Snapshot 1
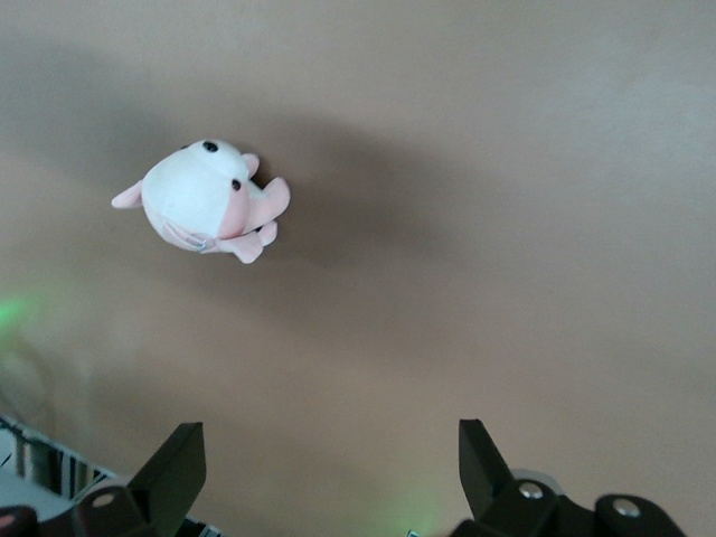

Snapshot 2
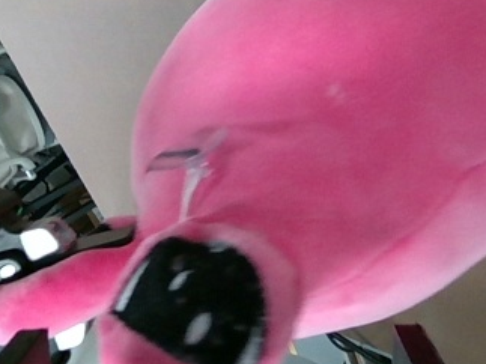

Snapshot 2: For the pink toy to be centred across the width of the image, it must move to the left.
